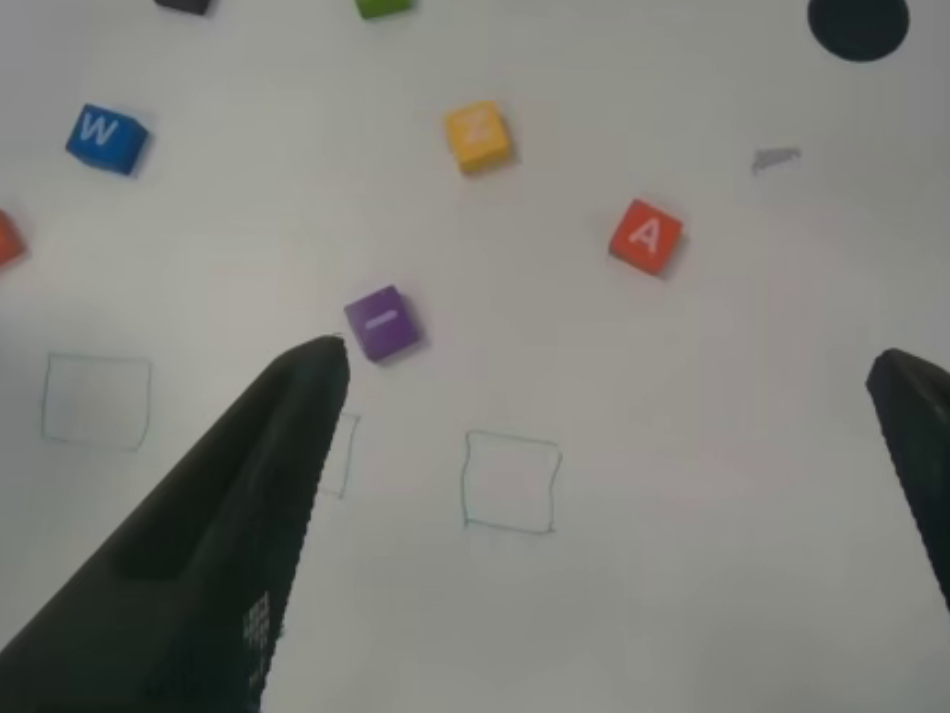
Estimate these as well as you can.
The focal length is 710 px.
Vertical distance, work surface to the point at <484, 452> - 0 cm
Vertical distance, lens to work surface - 38 cm
